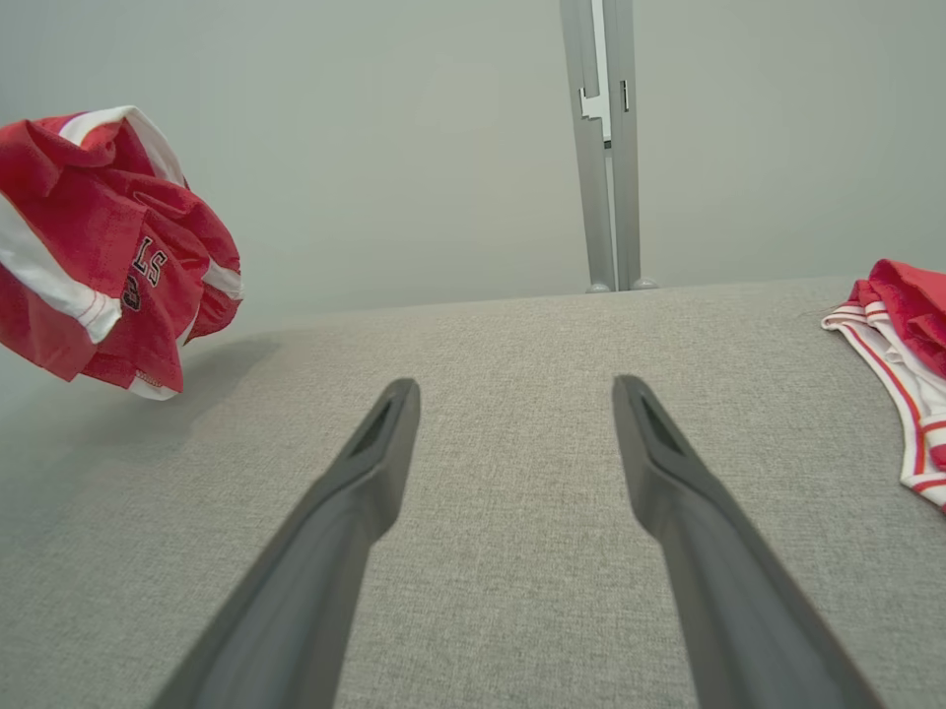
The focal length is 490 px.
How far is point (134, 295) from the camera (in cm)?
31.6
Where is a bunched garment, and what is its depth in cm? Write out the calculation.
Position in the image: (95, 247)
Endpoints: (3, 127), (181, 388)
Size in pixels = sqrt((181 - 3)^2 + (388 - 127)^2) = 316 px
Physical size ≈ 18.0 cm
Distance from the camera = focal length * physical size / size in pixels = 490 * 18.0 / 316 = 27.9 cm
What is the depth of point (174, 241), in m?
0.343
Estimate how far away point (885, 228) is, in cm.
59.6
